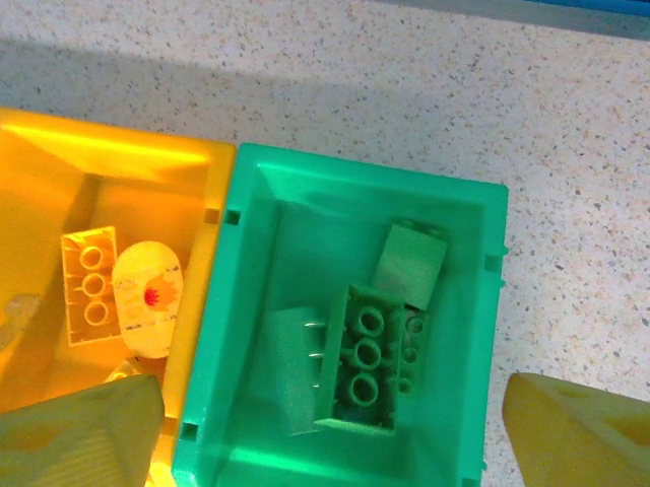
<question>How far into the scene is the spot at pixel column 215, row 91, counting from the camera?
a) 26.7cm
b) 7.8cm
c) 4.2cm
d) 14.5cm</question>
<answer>a</answer>
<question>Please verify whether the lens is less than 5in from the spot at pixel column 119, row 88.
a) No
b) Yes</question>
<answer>a</answer>
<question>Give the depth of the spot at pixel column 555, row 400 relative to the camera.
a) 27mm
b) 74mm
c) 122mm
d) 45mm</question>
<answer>b</answer>
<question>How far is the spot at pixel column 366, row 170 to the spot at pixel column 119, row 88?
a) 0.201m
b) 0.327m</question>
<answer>a</answer>
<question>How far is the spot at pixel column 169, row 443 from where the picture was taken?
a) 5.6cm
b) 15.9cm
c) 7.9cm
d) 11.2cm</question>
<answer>b</answer>
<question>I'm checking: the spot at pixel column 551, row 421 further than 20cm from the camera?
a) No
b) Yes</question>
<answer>a</answer>
